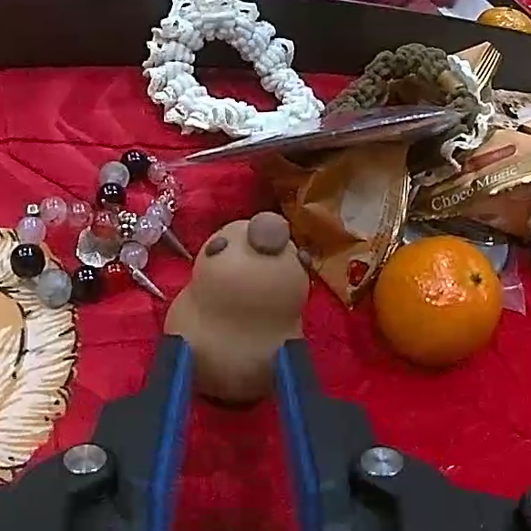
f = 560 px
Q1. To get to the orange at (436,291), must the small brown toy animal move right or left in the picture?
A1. right

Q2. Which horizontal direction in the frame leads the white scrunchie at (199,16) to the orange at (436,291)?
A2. right

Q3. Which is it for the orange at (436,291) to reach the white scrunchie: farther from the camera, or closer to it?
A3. farther

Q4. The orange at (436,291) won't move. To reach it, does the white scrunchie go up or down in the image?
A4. down

